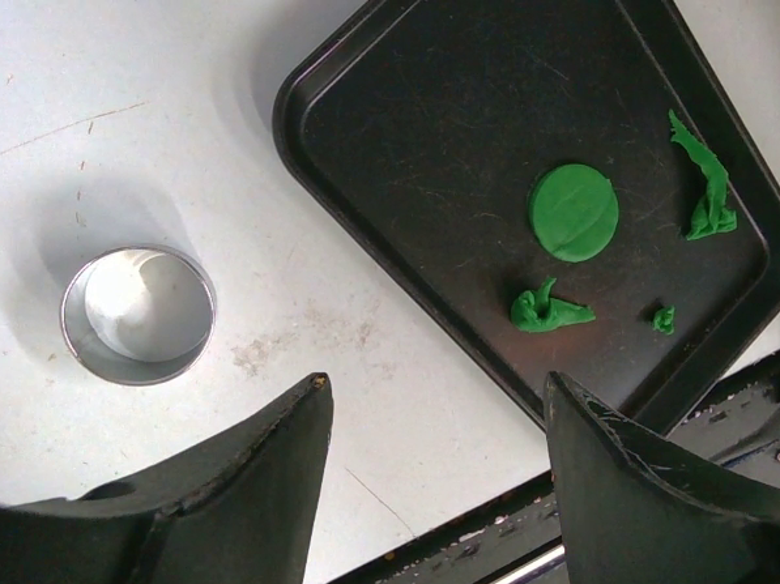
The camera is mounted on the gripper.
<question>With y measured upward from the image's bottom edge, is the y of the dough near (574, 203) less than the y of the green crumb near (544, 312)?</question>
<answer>no</answer>
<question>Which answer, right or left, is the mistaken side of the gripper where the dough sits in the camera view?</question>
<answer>left</answer>
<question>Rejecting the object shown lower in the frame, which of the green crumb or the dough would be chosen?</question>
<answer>the dough</answer>
